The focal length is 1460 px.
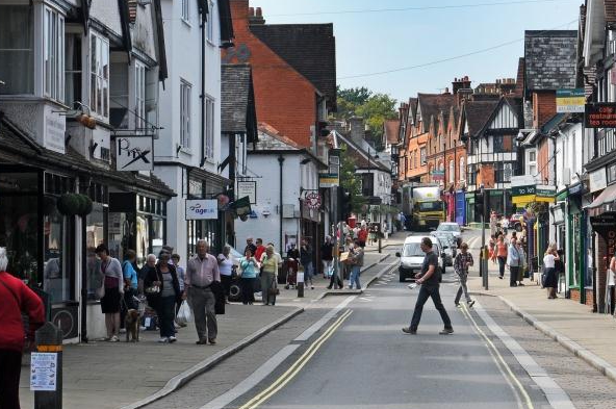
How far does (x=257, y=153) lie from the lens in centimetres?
6619

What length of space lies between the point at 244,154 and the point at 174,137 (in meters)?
18.0

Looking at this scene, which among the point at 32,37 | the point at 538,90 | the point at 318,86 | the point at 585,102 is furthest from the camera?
the point at 318,86

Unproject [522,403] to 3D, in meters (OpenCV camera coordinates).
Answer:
(2.48, 2.29, 16.85)

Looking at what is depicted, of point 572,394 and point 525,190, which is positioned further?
point 525,190

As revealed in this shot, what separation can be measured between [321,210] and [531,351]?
153ft

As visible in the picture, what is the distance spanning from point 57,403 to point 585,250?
3417 cm

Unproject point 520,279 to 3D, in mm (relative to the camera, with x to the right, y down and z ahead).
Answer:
(8633, 3041, 59194)

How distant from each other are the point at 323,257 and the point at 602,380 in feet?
173

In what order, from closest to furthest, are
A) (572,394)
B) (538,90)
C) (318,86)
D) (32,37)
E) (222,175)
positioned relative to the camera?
(572,394) → (32,37) → (222,175) → (538,90) → (318,86)

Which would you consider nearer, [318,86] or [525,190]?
[525,190]

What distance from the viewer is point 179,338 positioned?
28042 mm

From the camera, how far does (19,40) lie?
25.0 meters

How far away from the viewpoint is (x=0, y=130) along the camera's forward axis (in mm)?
23436

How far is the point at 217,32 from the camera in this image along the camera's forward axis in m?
47.6

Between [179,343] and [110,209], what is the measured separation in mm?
5054

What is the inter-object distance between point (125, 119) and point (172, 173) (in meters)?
6.42

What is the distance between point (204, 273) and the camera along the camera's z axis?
25807 mm

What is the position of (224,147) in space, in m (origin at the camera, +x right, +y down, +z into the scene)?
(-3.20, -2.19, 55.93)

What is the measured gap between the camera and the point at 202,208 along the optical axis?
37562mm

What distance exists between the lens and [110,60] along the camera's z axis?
1313 inches

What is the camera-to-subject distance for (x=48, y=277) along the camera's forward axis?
25.4m

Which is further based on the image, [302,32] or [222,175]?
[302,32]
